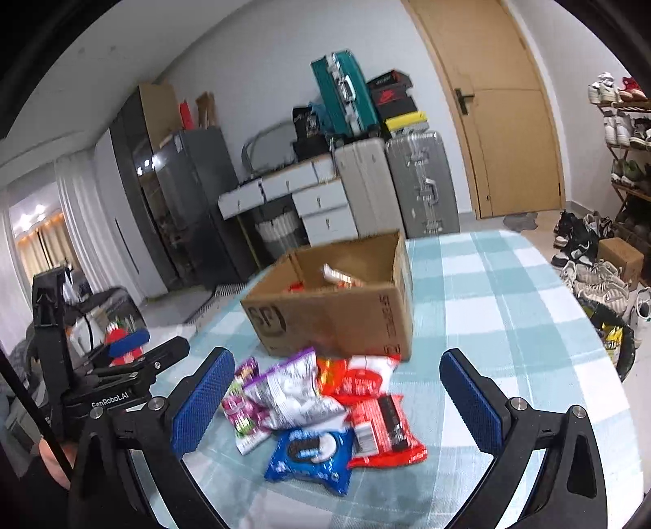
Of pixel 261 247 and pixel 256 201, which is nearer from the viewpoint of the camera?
pixel 256 201

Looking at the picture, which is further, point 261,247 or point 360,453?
point 261,247

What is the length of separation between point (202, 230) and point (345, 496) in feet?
7.969

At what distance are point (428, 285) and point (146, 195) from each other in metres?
3.120

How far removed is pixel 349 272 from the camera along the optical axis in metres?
0.438

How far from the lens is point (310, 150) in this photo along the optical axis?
5.364 ft

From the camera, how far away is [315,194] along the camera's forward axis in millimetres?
1753

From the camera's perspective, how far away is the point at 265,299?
30.6 centimetres

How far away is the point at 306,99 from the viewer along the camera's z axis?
5.883 ft

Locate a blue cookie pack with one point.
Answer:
(313,452)

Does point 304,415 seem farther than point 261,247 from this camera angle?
No

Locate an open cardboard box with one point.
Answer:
(337,313)

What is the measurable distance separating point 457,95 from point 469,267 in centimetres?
208.9

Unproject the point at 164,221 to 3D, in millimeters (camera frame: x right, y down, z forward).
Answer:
(-1931, -674, 2285)

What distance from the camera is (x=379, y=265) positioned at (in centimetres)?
41.9

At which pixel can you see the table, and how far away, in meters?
(508,293), 0.330 meters

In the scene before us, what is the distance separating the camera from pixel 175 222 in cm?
216.9

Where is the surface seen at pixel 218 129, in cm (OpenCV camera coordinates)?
(-121.4, -156.3, 201.7)

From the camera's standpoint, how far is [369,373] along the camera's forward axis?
0.848ft

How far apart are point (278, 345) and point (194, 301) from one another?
2390 mm
